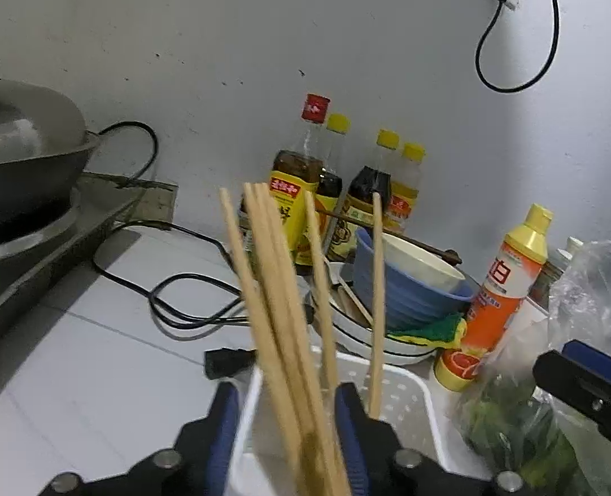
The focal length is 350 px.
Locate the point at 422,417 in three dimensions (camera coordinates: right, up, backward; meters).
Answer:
(0.067, -0.091, -0.168)

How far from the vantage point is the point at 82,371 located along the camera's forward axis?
24.1 centimetres

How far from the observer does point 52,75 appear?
43.4cm

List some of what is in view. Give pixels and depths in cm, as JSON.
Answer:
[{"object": "orange cleaner bottle", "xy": [509, 280], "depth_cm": 32.0}, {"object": "chopsticks", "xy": [277, 342], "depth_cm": 16.3}]

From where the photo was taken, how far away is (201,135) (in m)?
0.515

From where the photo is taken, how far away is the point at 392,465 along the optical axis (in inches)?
2.74

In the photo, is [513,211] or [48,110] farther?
[513,211]

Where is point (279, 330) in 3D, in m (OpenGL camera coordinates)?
(-0.013, -0.040, -0.163)

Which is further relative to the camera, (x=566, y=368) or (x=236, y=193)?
(x=236, y=193)

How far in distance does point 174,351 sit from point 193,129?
0.360 meters

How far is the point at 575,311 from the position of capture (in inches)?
7.95

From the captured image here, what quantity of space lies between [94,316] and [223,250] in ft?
0.804

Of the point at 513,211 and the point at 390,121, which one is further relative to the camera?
the point at 513,211

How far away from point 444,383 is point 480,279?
1.108ft

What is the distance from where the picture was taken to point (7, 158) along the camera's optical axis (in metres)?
0.205

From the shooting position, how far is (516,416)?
257 millimetres

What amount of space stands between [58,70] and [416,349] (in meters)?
0.700

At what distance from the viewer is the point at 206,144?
1.713 feet
